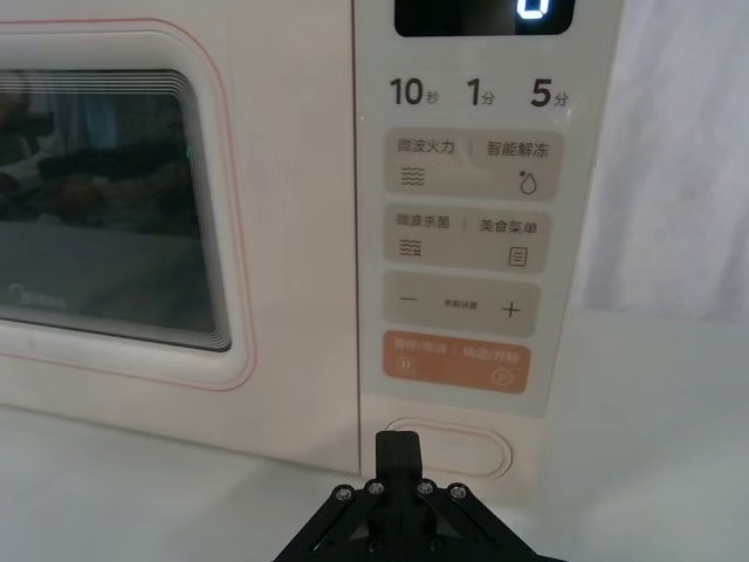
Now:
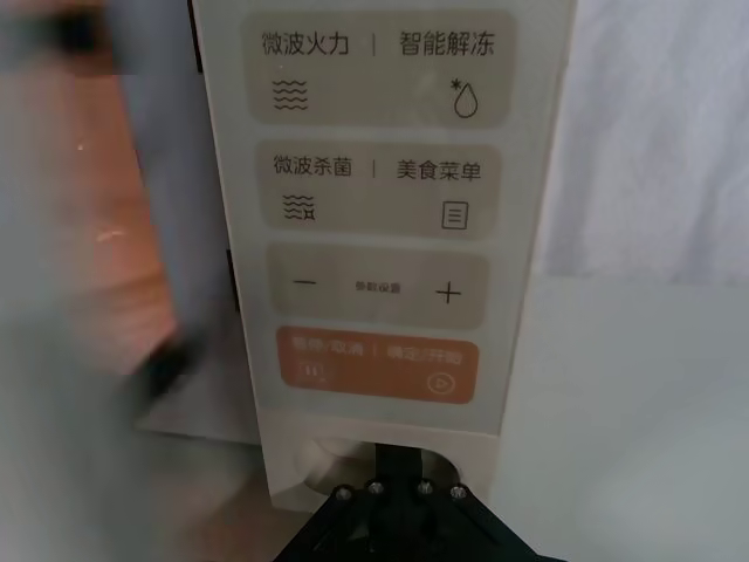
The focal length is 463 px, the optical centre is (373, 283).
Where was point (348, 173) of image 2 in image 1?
[446, 226]
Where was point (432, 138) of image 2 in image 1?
[505, 206]
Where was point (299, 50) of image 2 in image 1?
[421, 150]
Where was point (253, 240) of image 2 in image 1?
[375, 268]
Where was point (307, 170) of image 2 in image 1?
[418, 223]
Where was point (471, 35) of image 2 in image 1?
[533, 145]
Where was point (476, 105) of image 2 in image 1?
[535, 187]
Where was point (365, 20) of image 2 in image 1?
[466, 134]
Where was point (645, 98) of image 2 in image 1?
[676, 154]
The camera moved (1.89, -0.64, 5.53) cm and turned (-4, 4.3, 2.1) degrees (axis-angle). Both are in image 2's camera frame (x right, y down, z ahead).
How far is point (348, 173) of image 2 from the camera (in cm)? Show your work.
Match in image 1: (446, 226)
Lens distortion: small
Without the rotation = (446, 226) rotated by (4, -4.3, -2.1) degrees = (409, 191)
Parallax in x = 409 − 348 = 61 px
Pixels from centre = 409 − 373 = 36 px
Depth = (focal length × move right − pixels from centre × move ahead) ÷ parallax = (463 × 1.89 − 36 × 5.53) ÷ 61 = (875.07 − 199.08) ÷ 61 = 675.99 ÷ 61 = 11.1 cm
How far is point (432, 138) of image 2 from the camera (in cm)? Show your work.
Match in image 1: (505, 206)
Lens distortion: small
Without the rotation = (505, 206) rotated by (4, -4.3, -2.1) degrees = (466, 170)
Parallax in x = 466 − 432 = 34 px
Pixels from centre = 466 − 373 = 93 px
Depth = (focal length × move right − pixels from centre × move ahead) ÷ parallax = (463 × 1.89 − 93 × 5.53) ÷ 34 = (875.07 − 514.29) ÷ 34 = 360.78 ÷ 34 = 10.6 cm
